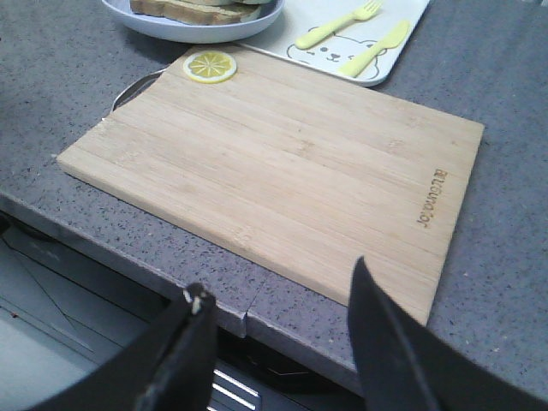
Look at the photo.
To reach the plate at pixel (160, 27), the hand has to go left.
In the pointing direction, the distance still to close between the jaws and the plate at pixel (160, 27) is 39 centimetres.
In the wrist camera image, the vertical offset of the plate at pixel (160, 27) from the gripper's pointing line is 8 centimetres up.
